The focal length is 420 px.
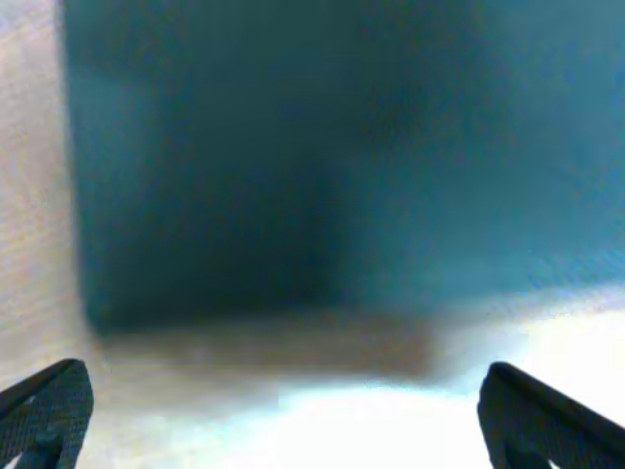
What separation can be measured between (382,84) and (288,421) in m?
0.108

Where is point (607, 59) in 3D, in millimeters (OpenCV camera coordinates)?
(90, -54, 135)

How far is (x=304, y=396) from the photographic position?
130 mm

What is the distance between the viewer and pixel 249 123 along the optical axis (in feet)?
0.431

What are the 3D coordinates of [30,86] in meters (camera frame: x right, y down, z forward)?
(-0.092, -0.048, 0.130)

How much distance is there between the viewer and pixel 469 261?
13.2 cm

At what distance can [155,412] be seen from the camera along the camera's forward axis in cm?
12.9

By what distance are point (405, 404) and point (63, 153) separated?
133 mm

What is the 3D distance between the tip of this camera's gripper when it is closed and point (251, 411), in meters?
0.042

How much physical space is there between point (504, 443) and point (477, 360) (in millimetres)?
46

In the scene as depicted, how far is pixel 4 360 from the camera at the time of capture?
0.128 metres

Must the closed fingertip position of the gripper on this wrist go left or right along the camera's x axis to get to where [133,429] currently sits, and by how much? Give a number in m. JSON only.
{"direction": "left", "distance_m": 0.048}

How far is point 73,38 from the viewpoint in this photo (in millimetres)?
131

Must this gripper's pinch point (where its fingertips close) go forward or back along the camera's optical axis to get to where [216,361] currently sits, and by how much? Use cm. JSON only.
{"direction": "forward", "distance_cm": 3.5}

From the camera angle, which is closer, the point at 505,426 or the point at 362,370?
the point at 505,426

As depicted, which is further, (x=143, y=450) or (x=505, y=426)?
(x=143, y=450)

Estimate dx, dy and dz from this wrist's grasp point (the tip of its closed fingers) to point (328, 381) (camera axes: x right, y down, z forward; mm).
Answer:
(13, 11, 35)

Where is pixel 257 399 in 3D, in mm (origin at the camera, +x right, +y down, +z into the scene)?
(-17, 51, 130)

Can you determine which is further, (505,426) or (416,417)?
(416,417)

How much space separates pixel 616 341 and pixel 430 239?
0.209 ft

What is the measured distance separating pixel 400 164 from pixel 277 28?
5.8cm

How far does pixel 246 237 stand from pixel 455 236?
6.4cm

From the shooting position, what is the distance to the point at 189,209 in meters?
0.130

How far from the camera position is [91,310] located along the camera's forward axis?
129 mm

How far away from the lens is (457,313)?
132 millimetres
